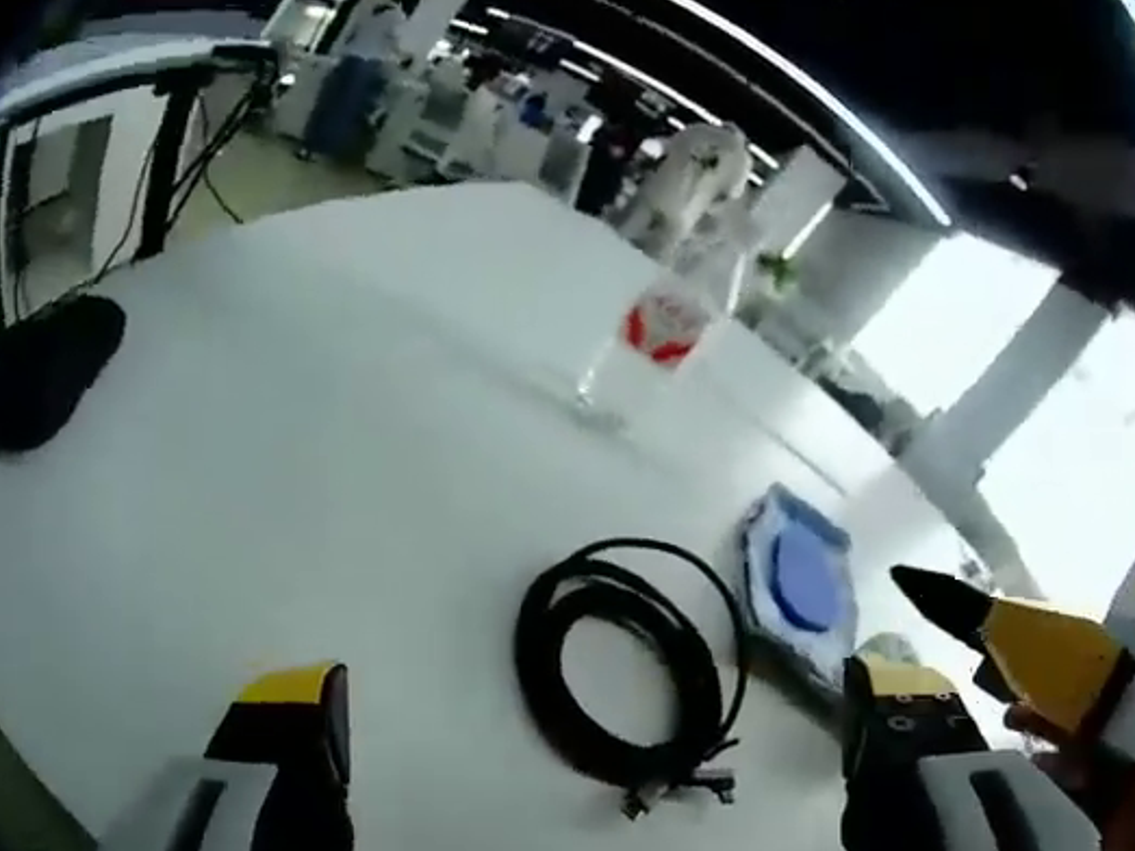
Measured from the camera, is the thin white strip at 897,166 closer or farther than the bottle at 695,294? farther
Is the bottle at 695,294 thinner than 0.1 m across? yes
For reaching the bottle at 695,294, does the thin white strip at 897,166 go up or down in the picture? down
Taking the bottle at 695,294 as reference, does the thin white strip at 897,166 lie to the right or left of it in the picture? right
